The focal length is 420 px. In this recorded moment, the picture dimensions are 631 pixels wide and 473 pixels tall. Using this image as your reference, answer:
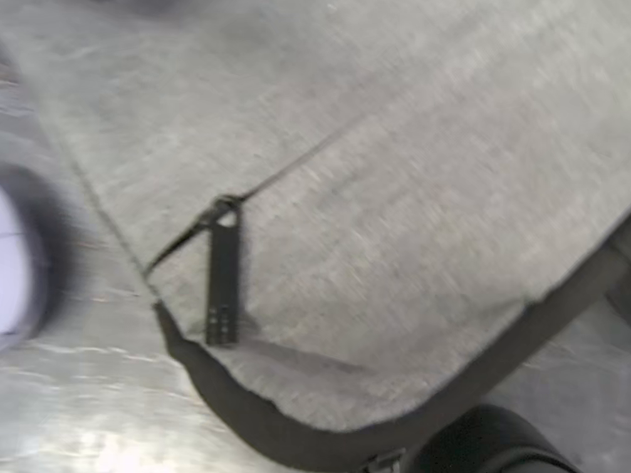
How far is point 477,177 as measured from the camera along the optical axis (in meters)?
0.126

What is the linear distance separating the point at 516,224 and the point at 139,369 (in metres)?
0.135

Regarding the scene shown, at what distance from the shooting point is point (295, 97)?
0.129m

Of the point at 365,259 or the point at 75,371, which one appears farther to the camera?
the point at 75,371

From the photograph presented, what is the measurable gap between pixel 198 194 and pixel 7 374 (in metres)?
0.093

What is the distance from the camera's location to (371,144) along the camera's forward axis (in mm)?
125

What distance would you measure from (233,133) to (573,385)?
0.467 ft

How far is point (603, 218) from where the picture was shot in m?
0.129

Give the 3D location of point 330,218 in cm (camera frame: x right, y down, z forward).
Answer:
(0.5, -0.4, 12.2)

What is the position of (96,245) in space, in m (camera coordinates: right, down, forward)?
(-0.077, 0.004, 0.161)

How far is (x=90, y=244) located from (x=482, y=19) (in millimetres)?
151

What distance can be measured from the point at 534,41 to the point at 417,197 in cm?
6.2

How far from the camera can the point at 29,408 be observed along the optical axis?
14.9cm

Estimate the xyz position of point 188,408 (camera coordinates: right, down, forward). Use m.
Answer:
(-0.043, 0.056, 0.146)

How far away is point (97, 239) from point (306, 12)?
0.102m

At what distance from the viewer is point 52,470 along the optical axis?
0.473 ft

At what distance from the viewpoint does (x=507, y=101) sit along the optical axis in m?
0.130

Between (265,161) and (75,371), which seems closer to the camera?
(265,161)

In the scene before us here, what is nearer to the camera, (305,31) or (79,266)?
(305,31)

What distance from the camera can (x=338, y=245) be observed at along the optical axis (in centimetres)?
12.2

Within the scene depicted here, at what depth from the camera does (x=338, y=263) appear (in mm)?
122
